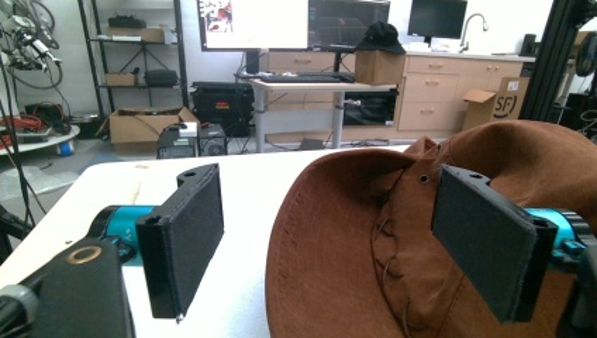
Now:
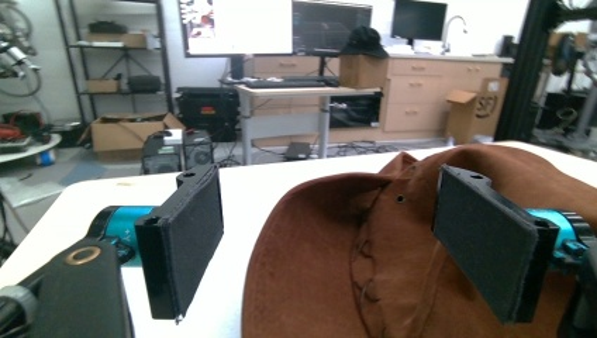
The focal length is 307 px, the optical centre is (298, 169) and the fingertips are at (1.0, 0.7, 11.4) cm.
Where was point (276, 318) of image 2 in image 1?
[299, 286]
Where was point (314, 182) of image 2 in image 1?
[338, 155]
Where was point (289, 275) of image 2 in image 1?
[311, 247]
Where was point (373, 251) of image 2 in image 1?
[396, 230]
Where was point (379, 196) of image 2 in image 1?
[401, 176]
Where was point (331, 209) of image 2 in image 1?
[352, 188]
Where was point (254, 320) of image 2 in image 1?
[278, 284]
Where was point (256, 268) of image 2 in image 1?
[280, 234]
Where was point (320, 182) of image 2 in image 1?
[343, 155]
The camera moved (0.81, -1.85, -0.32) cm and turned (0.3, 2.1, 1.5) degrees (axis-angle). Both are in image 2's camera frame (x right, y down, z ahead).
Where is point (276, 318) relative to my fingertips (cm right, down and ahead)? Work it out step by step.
In image 1: (299, 286)
Lens distortion: small
Without the rotation = (299, 286) rotated by (-0.3, -2.1, -1.5) degrees = (291, 288)
Disparity in y = 288 - 318 = -30 px
Pixels from centre = 288 - 169 = 119 px
Depth = (focal length × move down - pixels from centre × move ahead) / disparity = (307 × (-1.85) - 119 × (-0.32)) / (-30) = (-567.95 - (-38.08)) / (-30) = -529.87 / (-30) = 17.7 cm
Right of the camera = (x - centre x) × depth / focal length = (276 - 298) × 17.7 / 307 = -1.3 cm
Down from the camera = (y - centre y) × depth / focal length = (318 - 169) × 17.7 / 307 = 8.6 cm
From the fingertips = (right, down, depth) - fingertips = (-1.3, 8.6, 17.7) - (1.0, 0.7, 11.4) = (-2.3, 7.9, 6.3) cm
Between the fingers? no
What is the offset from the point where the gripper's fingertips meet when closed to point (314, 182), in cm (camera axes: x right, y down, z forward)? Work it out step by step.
In image 1: (338, 155)
Lens distortion: small
Without the rotation = (338, 155) rotated by (-0.3, -2.1, -1.5) degrees = (326, 156)
Disparity in y = 156 - 182 = -26 px
Pixels from centre = 156 - 169 = -13 px
Depth = (focal length × move down - pixels from centre × move ahead) / disparity = (307 × (-1.85) - (-13) × (-0.32)) / (-26) = (-567.95 - 4.16) / (-26) = -572.11 / (-26) = 22.0 cm
Right of the camera = (x - centre x) × depth / focal length = (314 - 298) × 22.0 / 307 = 1.1 cm
Down from the camera = (y - centre y) × depth / focal length = (182 - 169) × 22.0 / 307 = 0.9 cm
From the fingertips = (right, down, depth) - fingertips = (1.1, 0.9, 22.0) - (1.0, 0.7, 11.4) = (0.1, 0.2, 10.6) cm
Between the fingers? no
